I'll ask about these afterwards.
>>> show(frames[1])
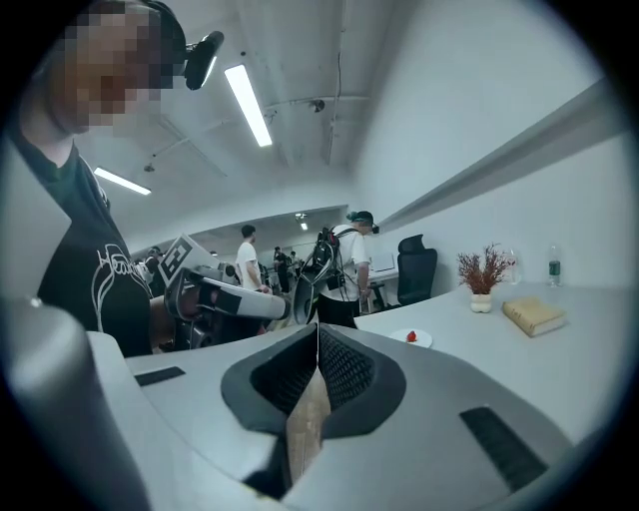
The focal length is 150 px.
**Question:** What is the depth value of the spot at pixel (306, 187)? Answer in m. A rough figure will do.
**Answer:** About 3.0 m.

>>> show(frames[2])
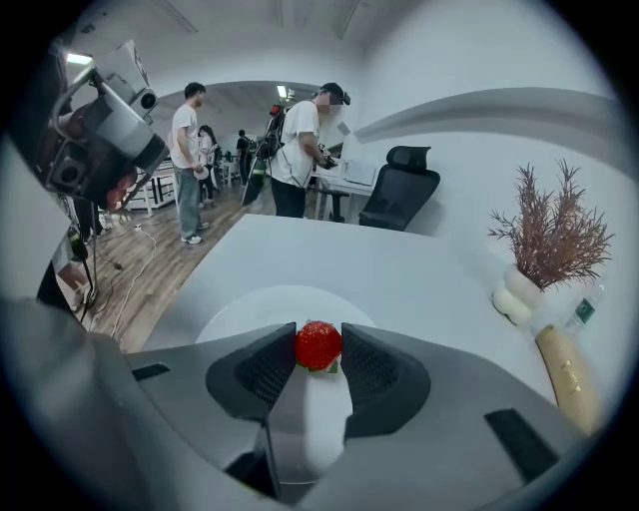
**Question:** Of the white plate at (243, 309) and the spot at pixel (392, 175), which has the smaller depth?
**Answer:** The white plate at (243, 309).

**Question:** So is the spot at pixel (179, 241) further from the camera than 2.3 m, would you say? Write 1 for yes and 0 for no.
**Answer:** 0

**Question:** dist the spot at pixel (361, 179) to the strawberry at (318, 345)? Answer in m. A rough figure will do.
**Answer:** About 1.8 m.

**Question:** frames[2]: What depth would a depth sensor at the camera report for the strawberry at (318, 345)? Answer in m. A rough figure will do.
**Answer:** About 0.1 m.

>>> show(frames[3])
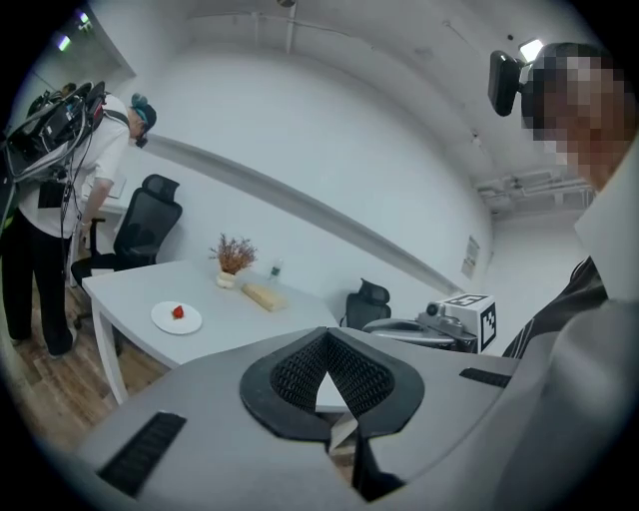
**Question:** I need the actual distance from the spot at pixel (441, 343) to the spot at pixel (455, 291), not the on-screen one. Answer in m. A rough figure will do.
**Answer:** About 2.3 m.

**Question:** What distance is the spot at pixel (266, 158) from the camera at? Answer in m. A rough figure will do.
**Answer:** About 1.0 m.

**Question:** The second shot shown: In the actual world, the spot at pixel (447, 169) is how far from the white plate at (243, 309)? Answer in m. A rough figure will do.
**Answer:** About 1.2 m.

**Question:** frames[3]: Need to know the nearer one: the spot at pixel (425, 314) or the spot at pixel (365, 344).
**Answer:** The spot at pixel (365, 344).

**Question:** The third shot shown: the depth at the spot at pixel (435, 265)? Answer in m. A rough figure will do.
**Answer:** About 1.4 m.

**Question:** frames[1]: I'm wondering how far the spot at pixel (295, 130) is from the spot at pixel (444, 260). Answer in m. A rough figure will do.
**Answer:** About 2.8 m.

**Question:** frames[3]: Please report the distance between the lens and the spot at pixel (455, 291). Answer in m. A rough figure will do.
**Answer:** About 1.7 m.

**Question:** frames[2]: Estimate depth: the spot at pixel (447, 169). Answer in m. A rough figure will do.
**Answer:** About 0.7 m.

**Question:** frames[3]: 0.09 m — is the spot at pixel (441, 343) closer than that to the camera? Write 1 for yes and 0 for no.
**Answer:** 0

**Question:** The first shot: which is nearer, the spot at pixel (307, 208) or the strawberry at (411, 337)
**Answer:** The strawberry at (411, 337).

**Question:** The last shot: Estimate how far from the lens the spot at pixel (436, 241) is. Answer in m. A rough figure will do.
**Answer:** About 1.4 m.

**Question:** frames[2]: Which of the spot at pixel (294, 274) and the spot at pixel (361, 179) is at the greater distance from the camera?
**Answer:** The spot at pixel (361, 179).

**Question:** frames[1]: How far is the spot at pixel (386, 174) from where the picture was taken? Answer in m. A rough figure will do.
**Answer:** About 1.6 m.

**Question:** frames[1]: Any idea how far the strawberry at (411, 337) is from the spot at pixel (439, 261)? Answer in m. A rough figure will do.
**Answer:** About 1.1 m.

